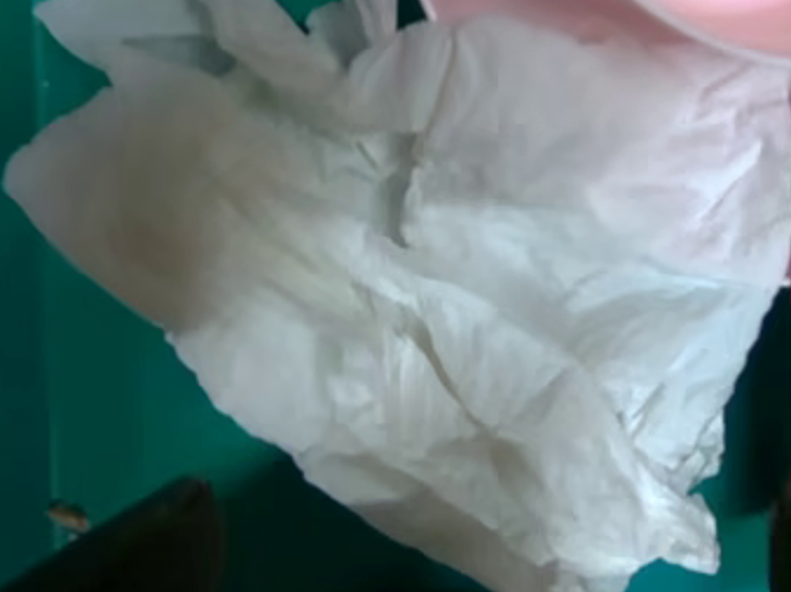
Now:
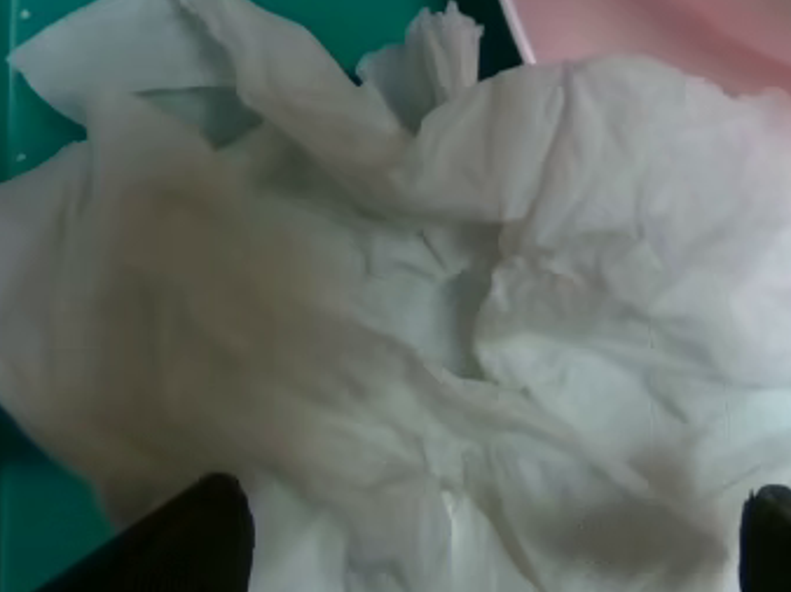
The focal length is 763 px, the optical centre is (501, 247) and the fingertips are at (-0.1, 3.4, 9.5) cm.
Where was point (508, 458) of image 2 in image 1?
[435, 308]
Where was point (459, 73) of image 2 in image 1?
[380, 26]
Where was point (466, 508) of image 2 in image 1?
[407, 345]
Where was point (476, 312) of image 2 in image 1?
[401, 203]
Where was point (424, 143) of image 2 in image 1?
[354, 78]
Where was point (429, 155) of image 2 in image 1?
[357, 86]
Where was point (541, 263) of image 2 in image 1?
[442, 164]
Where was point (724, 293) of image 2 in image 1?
[581, 189]
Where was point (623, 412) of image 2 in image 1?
[513, 277]
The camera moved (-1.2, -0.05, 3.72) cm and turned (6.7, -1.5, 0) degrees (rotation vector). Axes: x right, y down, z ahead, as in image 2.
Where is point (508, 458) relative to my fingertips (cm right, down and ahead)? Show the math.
Match in image 1: (435, 308)
Lens distortion: small
Without the rotation = (435, 308) rotated by (-6.7, 1.5, 0) degrees = (454, 399)
Parallax in y = 399 − 458 = -59 px
Pixels from centre = 399 − 247 = 152 px
Depth = (focal length × move down − pixels from centre × move ahead) / parallax = (763 × (-0.05) − 152 × 3.72) / (-59) = (-38.15 − 565.44) / (-59) = -603.59 / (-59) = 10.2 cm
Right of the camera = (x − centre x) × depth / focal length = (508 − 501) × 10.2 / 763 = 0.1 cm
Down from the camera = (y − centre y) × depth / focal length = (458 − 247) × 10.2 / 763 = 2.8 cm
From the fingertips = (right, down, depth) − fingertips = (0.1, 2.8, 10.2) − (-0.1, 3.4, 9.5) = (0.2, -0.6, 0.7) cm
If I closed now, would that point be between the fingertips? maybe
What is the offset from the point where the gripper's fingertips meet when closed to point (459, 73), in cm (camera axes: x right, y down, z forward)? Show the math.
Match in image 1: (380, 26)
Lens distortion: small
Without the rotation = (380, 26) rotated by (-6.7, 1.5, 0) degrees = (403, 121)
Parallax in x = 403 − 459 = -56 px
Pixels from centre = 403 − 501 = -98 px
Depth = (focal length × move right − pixels from centre × move ahead) / parallax = (763 × (-1.2) − (-98) × 3.72) / (-56) = (-915.6 − (-364.56)) / (-56) = -551.04 / (-56) = 9.8 cm
Right of the camera = (x − centre x) × depth / focal length = (459 − 501) × 9.8 / 763 = -0.5 cm
Down from the camera = (y − centre y) × depth / focal length = (73 − 247) × 9.8 / 763 = -2.2 cm
From the fingertips = (right, down, depth) − fingertips = (-0.5, -2.2, 9.8) − (-0.1, 3.4, 9.5) = (-0.4, -5.6, 0.3) cm
If I closed now, would that point be between the fingertips? no
